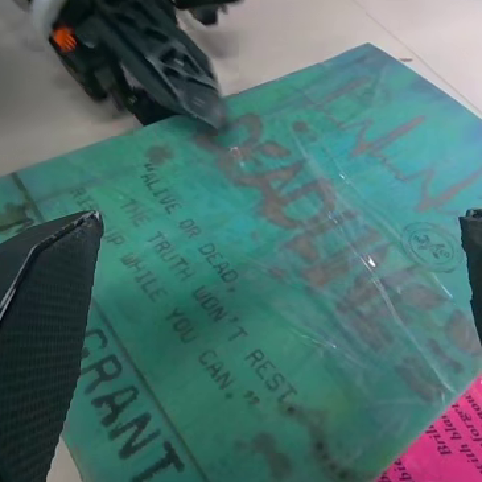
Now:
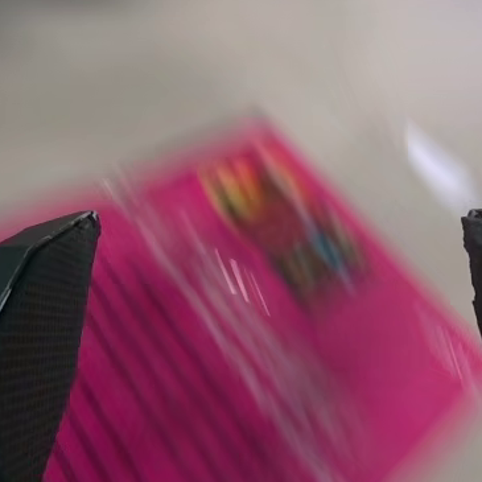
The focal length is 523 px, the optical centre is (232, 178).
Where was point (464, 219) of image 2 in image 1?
on the gripper
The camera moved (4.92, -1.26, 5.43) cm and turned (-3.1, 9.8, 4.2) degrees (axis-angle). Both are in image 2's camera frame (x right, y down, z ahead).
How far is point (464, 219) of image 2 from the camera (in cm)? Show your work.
Match in image 1: it moves with the camera, so can't triangulate
Depth ≈ 10.0 cm
